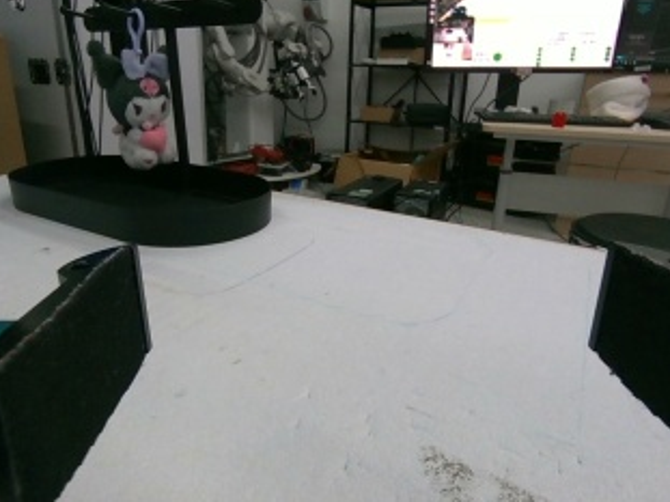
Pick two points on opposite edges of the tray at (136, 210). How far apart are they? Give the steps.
True size ~ 25.1 cm
Opposite edges: (10, 186), (269, 216)
Size in pixels = sqrt((269 - 10)**2 + (216 - 186)**2) = 261 px
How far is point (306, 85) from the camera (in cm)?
300.2
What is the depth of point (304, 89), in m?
3.040
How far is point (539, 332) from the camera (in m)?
0.259
